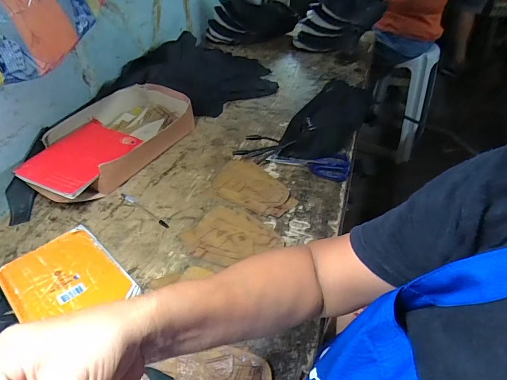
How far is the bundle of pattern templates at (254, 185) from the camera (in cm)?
66.5
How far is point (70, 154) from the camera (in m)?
0.653
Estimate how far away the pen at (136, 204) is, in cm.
63.7
